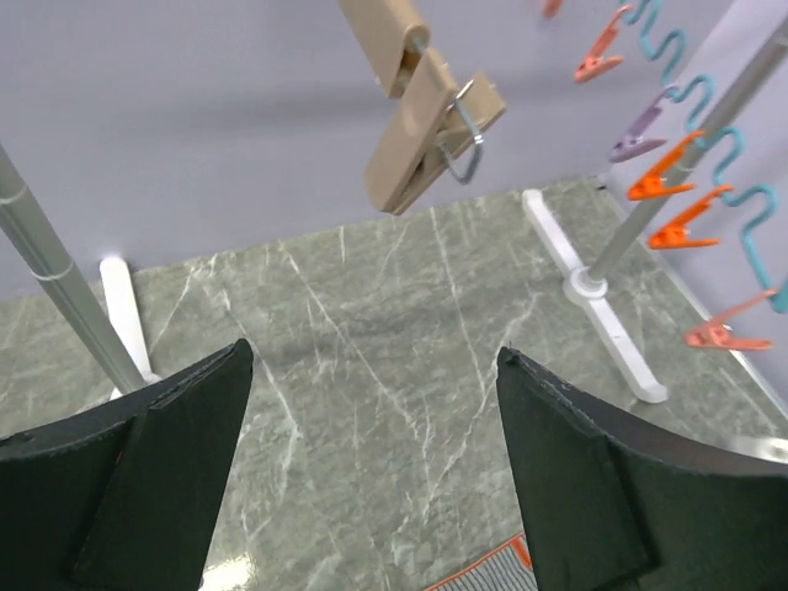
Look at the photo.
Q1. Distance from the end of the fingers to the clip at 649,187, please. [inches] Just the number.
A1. 13.5

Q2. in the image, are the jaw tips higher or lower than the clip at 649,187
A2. lower

